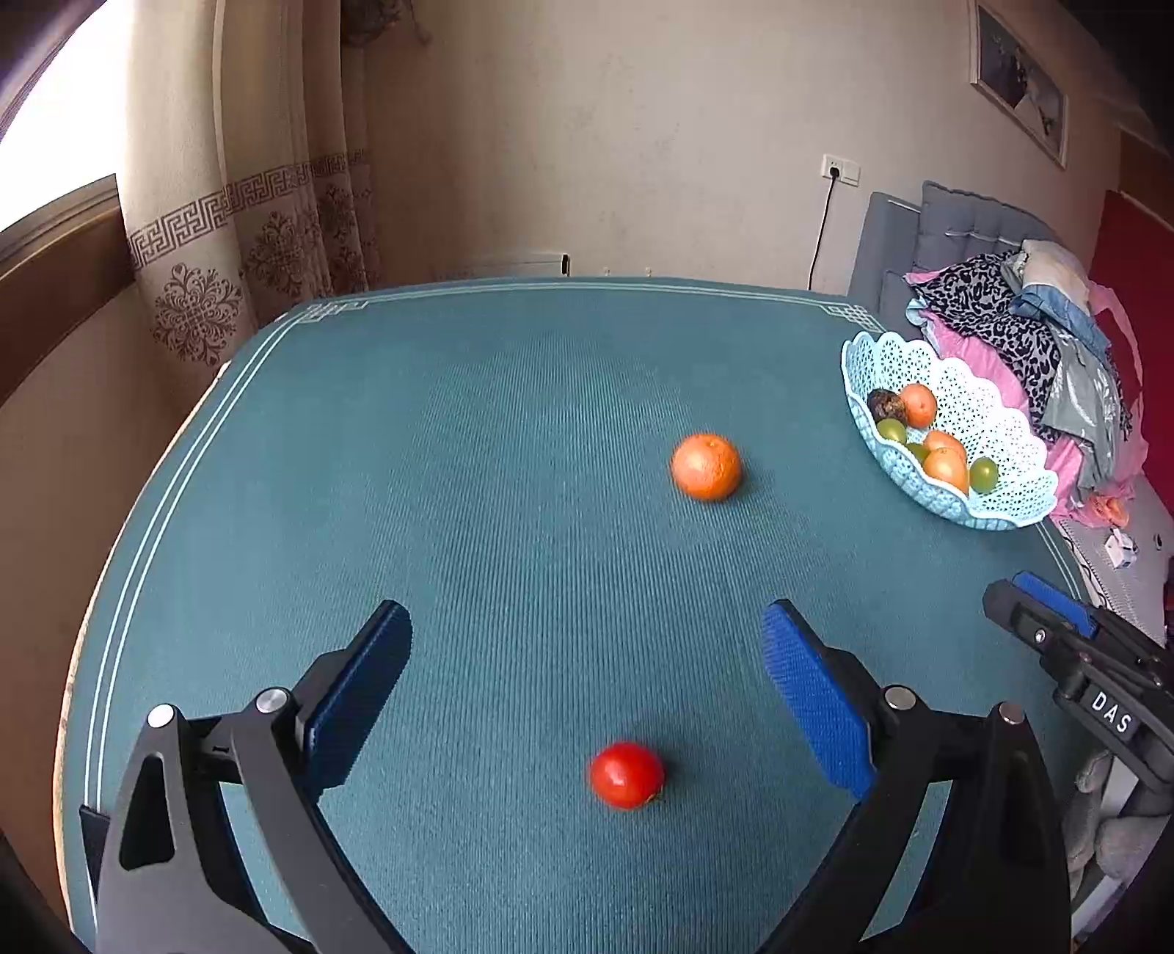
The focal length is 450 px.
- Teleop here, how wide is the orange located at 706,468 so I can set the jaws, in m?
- 0.040 meters
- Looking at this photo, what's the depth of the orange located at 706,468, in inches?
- 9.5 inches
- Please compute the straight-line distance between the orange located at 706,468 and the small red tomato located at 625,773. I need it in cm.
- 16.2 centimeters
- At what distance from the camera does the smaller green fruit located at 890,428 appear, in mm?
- 278 millimeters
